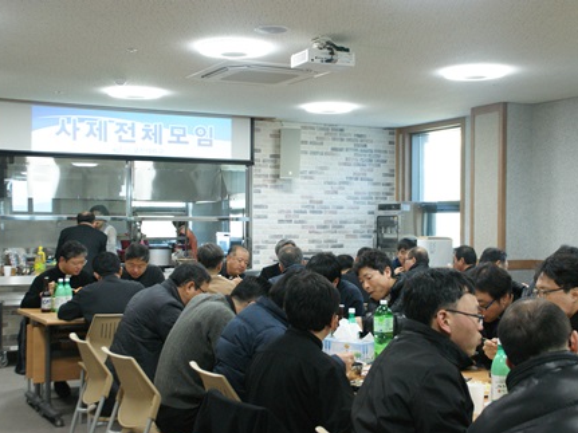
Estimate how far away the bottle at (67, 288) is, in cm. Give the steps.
Endpoints: (67, 274), (68, 301)
Actual size ≈ 19.7 cm
Size in the image = √((68 − 67)² + (301 − 274)²) = 27 px
Focal length ≈ 840 px
Depth = focal length × actual size ÷ size in the image = 840 × 19.7 ÷ 27 = 612.9 cm
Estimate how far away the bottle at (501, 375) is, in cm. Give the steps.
Endpoints: (499, 341), (497, 399)
Actual size ≈ 20.5 cm
Size in the image = √((499 − 497)² + (399 − 341)²) = 58 px
Depth = focal length × actual size ÷ size in the image = 840 × 20.5 ÷ 58 = 296.9 cm
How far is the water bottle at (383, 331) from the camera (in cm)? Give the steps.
Endpoints: (383, 299), (382, 351)
Actual size ≈ 24.3 cm
Size in the image = √((383 − 382)² + (351 − 299)²) = 52 px
Depth = focal length × actual size ÷ size in the image = 840 × 24.3 ÷ 52 = 392.5 cm
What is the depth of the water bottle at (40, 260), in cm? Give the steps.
Endpoints: (40, 245), (39, 274)
Actual size ≈ 30.2 cm
Size in the image = √((40 − 39)² + (274 − 245)²) = 29 px
Depth = focal length × actual size ÷ size in the image = 840 × 30.2 ÷ 29 = 874.8 cm
